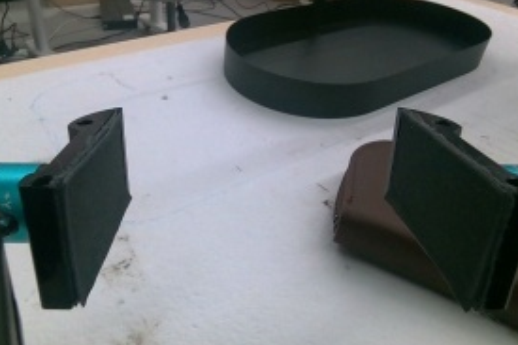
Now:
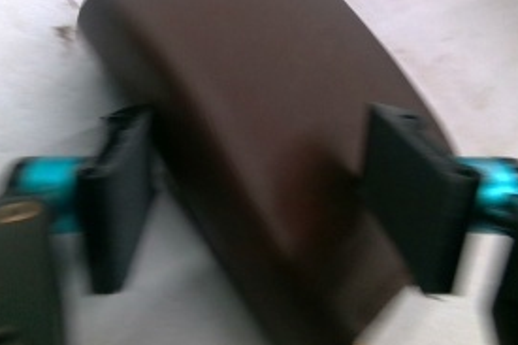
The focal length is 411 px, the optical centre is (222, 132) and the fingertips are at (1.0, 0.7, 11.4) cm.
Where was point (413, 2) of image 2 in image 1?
out of view
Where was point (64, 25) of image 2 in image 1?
[326, 200]
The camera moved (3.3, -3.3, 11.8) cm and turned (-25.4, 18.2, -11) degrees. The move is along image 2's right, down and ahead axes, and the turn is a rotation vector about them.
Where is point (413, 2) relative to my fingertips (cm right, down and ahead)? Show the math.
Match in image 1: out of view, so can't triangulate
Depth ≈ 22.0 cm
Right of the camera = (x − centre x) × depth / focal length = (413 − 222) × 22.0 / 411 = 10.2 cm
Down from the camera = (y − centre y) × depth / focal length = (2 − 132) × 22.0 / 411 = -7.0 cm
From the fingertips = (right, down, depth) − fingertips = (10.2, -7.0, 22.0) − (1.0, 0.7, 11.4) = (9.2, -7.7, 10.6) cm
Would the fingertips close on that exact spot? no
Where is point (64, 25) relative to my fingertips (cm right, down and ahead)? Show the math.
Match in image 1: (326, 200)
Lens distortion: small
Without the rotation = (326, 200) rotated by (25.4, -18.2, 11) degrees = (196, 20)
Parallax in x = 196 − 64 = 132 px
Pixels from centre = 196 − 222 = -26 px
Depth = (focal length × move right − pixels from centre × move ahead) / parallax = (411 × 3.3 − (-26) × 11.8) / 132 = (1356.3 − (-306.8)) / 132 = 1663.1 / 132 = 12.6 cm
Right of the camera = (x − centre x) × depth / focal length = (64 − 222) × 12.6 / 411 = -4.8 cm
Down from the camera = (y − centre y) × depth / focal length = (25 − 132) × 12.6 / 411 = -3.3 cm
From the fingertips = (right, down, depth) − fingertips = (-4.8, -3.3, 12.6) − (1.0, 0.7, 11.4) = (-5.8, -4.0, 1.2) cm
Would the fingertips close on that exact spot? no
